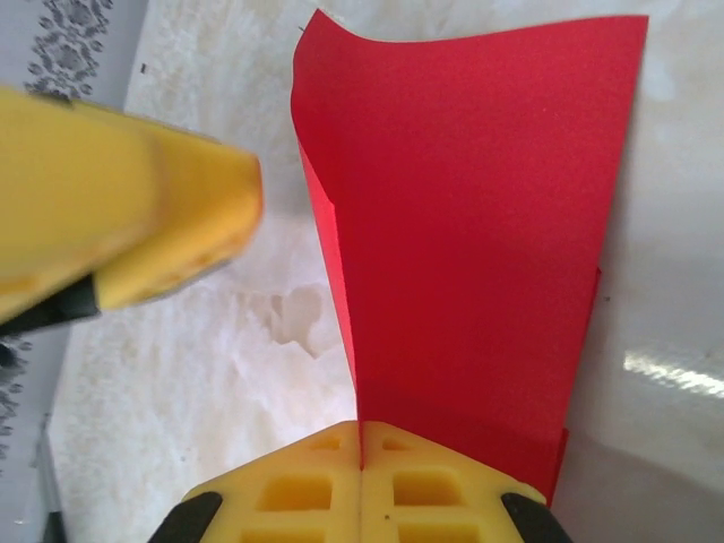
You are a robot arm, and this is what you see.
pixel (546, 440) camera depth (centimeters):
10.0
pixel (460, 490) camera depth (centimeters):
6.7
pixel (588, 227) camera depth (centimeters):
10.2
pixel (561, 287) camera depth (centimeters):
10.4
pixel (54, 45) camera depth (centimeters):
54.0
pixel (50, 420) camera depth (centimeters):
55.0
